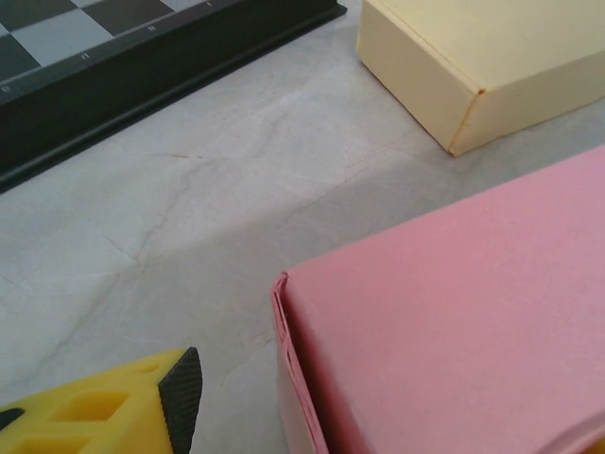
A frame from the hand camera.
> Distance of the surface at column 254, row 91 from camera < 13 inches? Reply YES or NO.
YES
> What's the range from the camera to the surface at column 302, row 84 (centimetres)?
about 24.5 centimetres
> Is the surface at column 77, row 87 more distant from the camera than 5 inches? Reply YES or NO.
YES
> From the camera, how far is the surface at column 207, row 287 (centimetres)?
about 16.6 centimetres
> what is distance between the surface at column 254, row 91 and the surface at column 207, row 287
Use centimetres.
about 13.7 centimetres
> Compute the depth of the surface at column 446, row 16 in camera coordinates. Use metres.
about 0.214 metres
